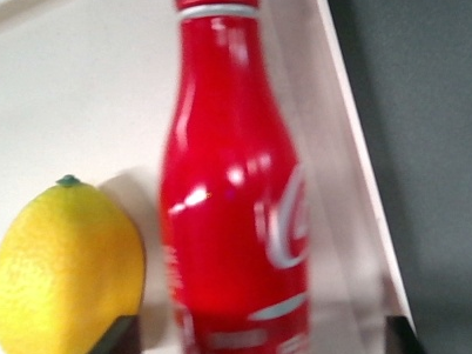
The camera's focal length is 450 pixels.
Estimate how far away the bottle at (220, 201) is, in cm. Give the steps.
True span ≈ 4.8 cm
Endpoints: (160, 204), (306, 199)
Apparent span = √((306 − 160)² + (204 − 199)²) = 146 px
Depth = focal length × true span / apparent span = 450 × 4.8 / 146 = 14.8 cm
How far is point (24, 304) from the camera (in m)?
0.161
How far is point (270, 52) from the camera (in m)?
0.176
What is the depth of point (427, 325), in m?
0.175
